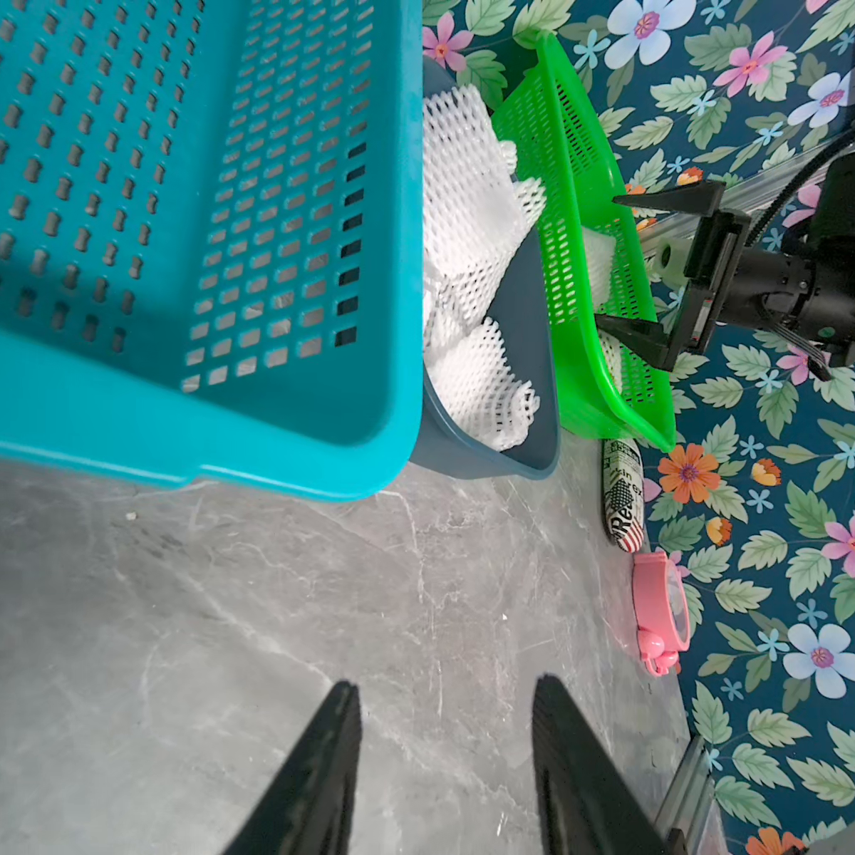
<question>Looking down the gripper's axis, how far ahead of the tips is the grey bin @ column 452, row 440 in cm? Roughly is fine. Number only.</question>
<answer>15</answer>
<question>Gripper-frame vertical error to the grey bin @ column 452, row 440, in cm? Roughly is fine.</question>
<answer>down 2</answer>
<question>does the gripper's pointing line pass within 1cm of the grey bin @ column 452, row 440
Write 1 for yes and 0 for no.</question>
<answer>0</answer>
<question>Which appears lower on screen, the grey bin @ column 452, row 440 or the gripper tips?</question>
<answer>the gripper tips</answer>
